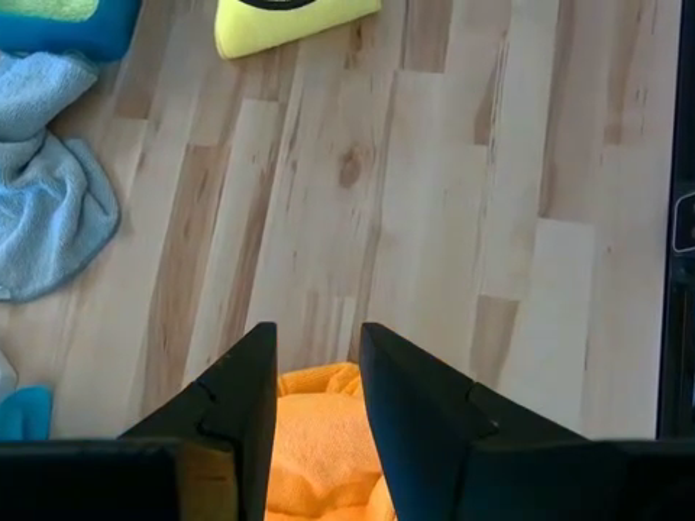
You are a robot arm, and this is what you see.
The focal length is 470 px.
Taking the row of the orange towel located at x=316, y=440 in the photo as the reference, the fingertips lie above it.
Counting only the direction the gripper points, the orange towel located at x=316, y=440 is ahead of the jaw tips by 6 inches.
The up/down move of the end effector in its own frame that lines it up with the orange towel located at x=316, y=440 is 7 inches down.
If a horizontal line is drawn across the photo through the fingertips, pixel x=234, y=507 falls below it.
